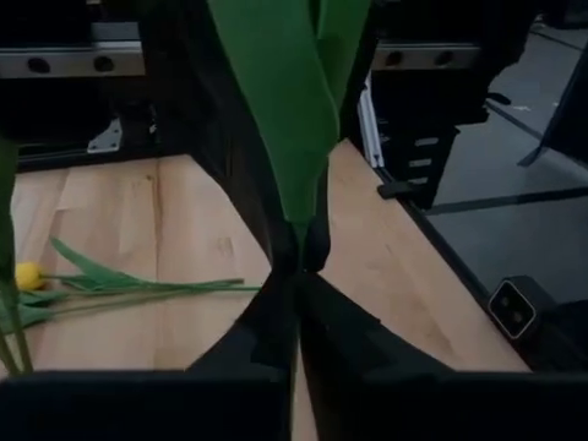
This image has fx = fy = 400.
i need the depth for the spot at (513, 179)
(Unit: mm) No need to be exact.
2206 millimetres.
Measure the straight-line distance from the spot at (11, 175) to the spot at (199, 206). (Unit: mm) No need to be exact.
405 millimetres.
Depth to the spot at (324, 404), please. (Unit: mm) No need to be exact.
82 millimetres.
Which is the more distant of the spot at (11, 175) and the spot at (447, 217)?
The spot at (447, 217).
